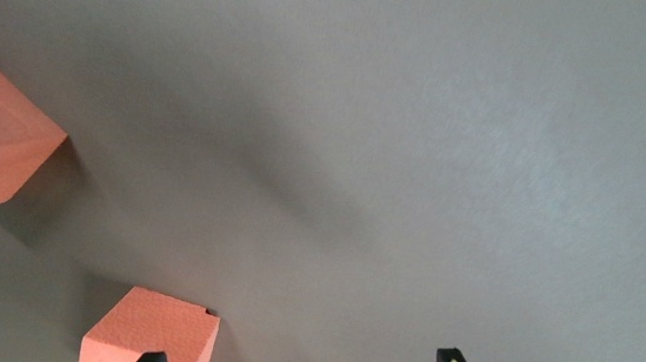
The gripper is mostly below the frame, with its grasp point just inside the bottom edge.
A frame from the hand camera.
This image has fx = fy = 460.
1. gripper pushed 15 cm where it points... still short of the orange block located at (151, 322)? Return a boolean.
False
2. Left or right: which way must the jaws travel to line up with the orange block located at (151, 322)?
left
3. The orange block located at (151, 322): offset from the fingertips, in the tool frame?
Left 9.1 cm, down 2.6 cm and forward 9.0 cm
